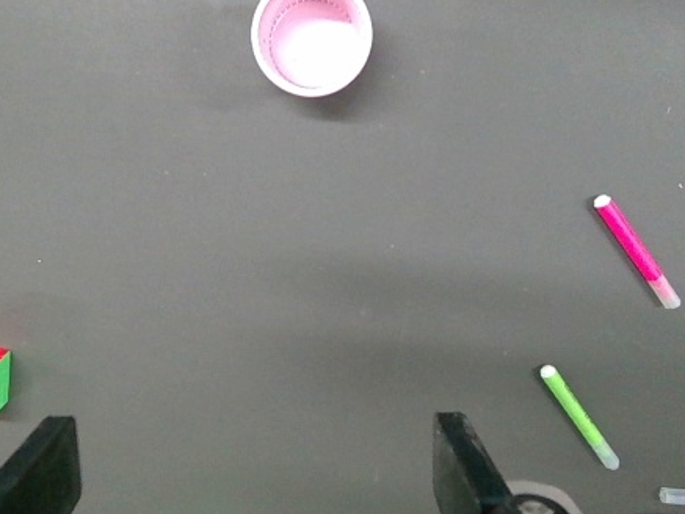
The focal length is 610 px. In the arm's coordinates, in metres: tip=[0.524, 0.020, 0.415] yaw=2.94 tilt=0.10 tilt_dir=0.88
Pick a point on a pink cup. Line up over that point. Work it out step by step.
Pink cup: pixel (311, 30)
Where the gripper would land: (306, 212)
Error right in the image: about 0.007 m
Error up in the image: about 0.165 m
Image right, in the arm's axes = (cos(yaw), sin(yaw)) = (cos(2.94), sin(2.94)) = (-0.980, 0.200)
Image up, in the arm's axes = (-sin(yaw), cos(yaw)) = (-0.200, -0.980)
Move = error right * image right + error up * image up = 0.007 * (-0.980, 0.200) + 0.165 * (-0.200, -0.980) = (-0.040, -0.160) m
Goal = tip + move = (0.524, 0.020) + (-0.040, -0.160) = (0.484, -0.140) m
Length of the move = sqrt((-0.040)^2 + (-0.160)^2) = 0.165 m
Already lined up (within 0.02 m)? 0.165 >= 0.02, so no
